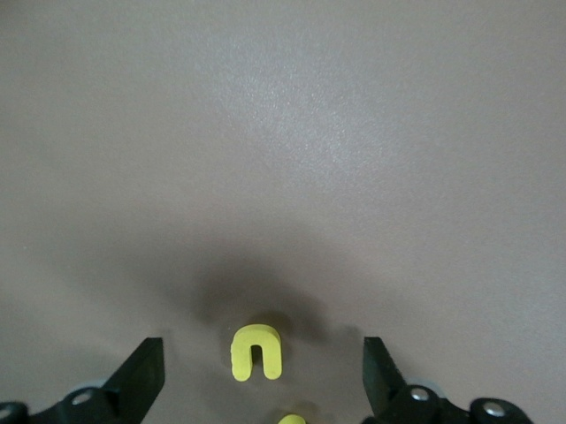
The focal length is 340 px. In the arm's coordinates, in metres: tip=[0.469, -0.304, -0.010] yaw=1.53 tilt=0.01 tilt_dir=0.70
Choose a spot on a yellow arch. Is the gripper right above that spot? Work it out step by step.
Yellow arch: at (256, 335)
Spot straight below the gripper: (264, 345)
Error right in the picture ≈ -0.003 m
Error up in the picture ≈ 0.007 m
Picture right, in the arm's axes = (cos(yaw), sin(yaw)) = (cos(1.53), sin(1.53)) = (0.041, 0.999)
Picture up, in the arm's axes = (-sin(yaw), cos(yaw)) = (-0.999, 0.041)
Move = error right * picture right + error up * picture up = -0.003 * (0.041, 0.999) + 0.007 * (-0.999, 0.041) = (-0.007, -0.003) m
New position = tip + move = (0.469, -0.304) + (-0.007, -0.003) = (0.462, -0.307) m
Distance to move = sqrt((-0.007)^2 + (-0.003)^2) = 0.008 m
Lined up (within 0.02 m)? 0.008 < 0.02, so yes
